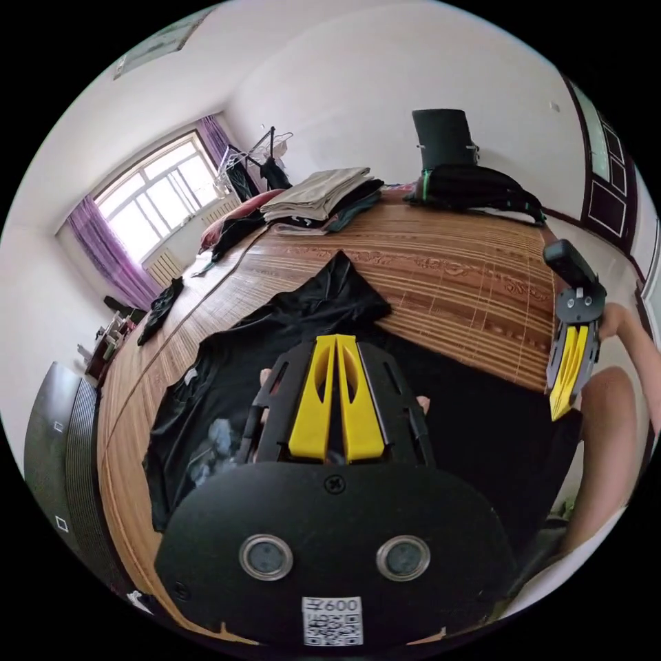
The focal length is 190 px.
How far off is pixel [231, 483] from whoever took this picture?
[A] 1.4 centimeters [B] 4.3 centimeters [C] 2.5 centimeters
[B] 4.3 centimeters
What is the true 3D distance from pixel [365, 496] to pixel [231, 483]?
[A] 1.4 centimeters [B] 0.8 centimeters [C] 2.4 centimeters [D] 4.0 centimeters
[D] 4.0 centimeters
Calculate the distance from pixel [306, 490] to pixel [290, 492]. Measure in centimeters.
0.4 centimeters
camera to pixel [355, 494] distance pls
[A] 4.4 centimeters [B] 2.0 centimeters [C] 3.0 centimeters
[A] 4.4 centimeters
